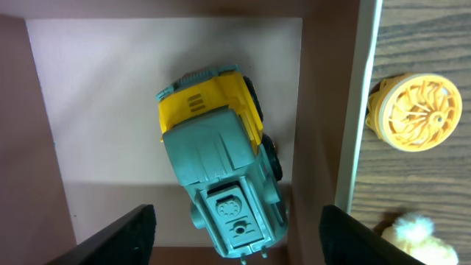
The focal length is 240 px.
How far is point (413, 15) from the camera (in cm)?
16.0
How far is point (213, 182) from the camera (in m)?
0.12
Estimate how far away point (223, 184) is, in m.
0.12
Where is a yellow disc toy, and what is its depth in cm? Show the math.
Position in the image: (416, 104)
Endpoints: (413, 73), (413, 151)
Span in pixels = 151 − 73 = 78 px
True span ≈ 5.1 cm
Distance from the camera = focal length × true span / span in pixels = 240 × 5.1 / 78 = 15.7 cm
